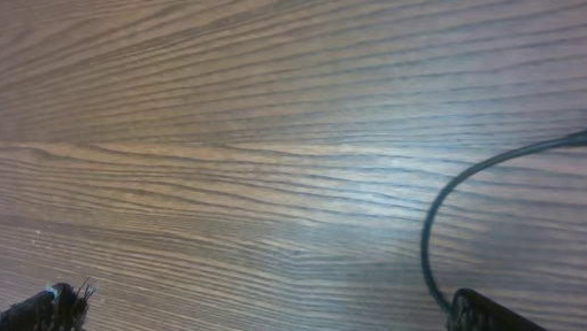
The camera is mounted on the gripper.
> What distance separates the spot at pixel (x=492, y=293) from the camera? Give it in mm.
218
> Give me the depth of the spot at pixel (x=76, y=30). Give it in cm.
34.6
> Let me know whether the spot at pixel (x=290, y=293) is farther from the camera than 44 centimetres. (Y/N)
N
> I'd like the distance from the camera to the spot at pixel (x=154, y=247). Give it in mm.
290
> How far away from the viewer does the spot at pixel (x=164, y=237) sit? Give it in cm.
28.9
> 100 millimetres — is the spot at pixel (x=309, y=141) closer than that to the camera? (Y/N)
N
